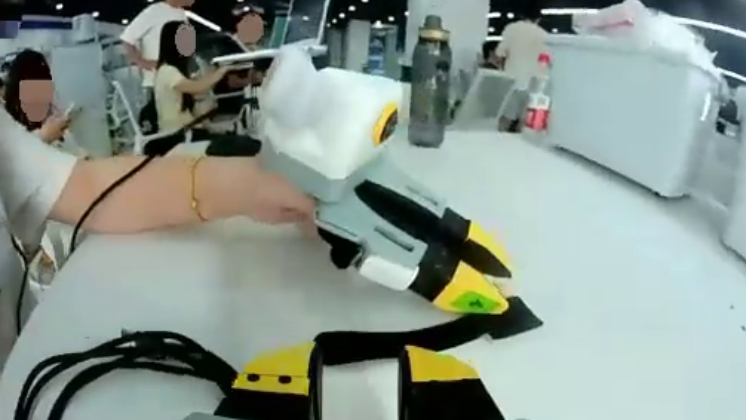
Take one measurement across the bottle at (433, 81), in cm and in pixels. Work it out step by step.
True size ≈ 7.1 cm
Opposite edges: (411, 80), (450, 82)
Size in the image = √((450 - 411)² + (82 - 80)²) = 39 px
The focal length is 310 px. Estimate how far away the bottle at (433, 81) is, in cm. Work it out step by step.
Distance from the camera = focal length × true size / size in the image = 310 × 7.1 / 39 = 56.4 cm
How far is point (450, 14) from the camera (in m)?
4.109
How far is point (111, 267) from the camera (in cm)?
19.7
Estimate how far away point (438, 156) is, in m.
0.517
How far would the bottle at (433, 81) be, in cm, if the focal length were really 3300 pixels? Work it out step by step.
Distance from the camera = focal length × true size / size in the image = 3300 × 7.1 / 39 = 600.8 cm
